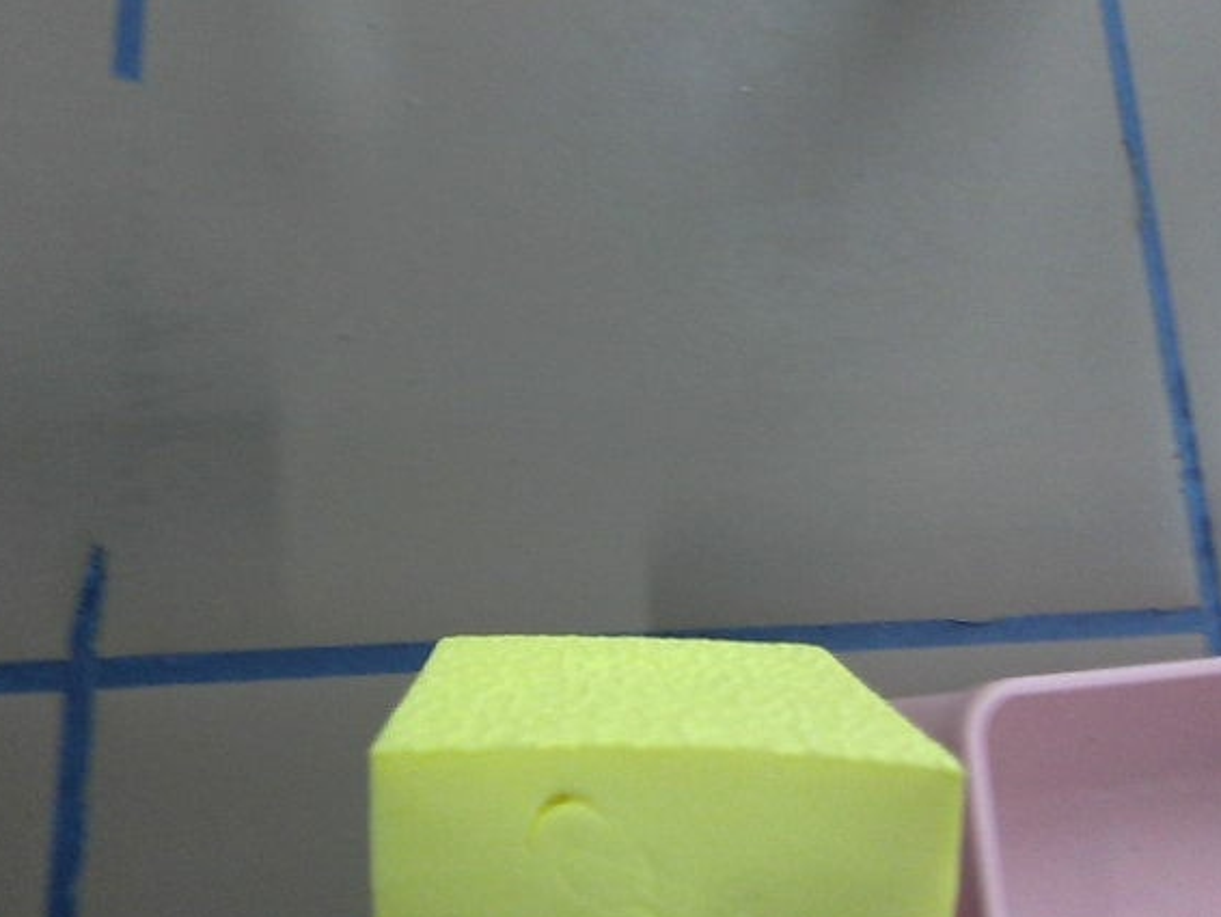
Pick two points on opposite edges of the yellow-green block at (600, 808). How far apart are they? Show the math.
Real span ≈ 7.5 cm
Edges: (372, 808), (961, 808)
Apparent span = 961 − 372 = 589 px
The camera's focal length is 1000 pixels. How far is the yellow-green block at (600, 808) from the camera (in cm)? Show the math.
Distance = focal length × real span ÷ apparent span = 1000 × 7.5 ÷ 589 = 12.7 cm
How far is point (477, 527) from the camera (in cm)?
33.6
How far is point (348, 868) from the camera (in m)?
0.31
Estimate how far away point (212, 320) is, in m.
0.34
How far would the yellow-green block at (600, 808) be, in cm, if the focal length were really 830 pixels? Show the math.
Distance = focal length × real span ÷ apparent span = 830 × 7.5 ÷ 589 = 10.6 cm
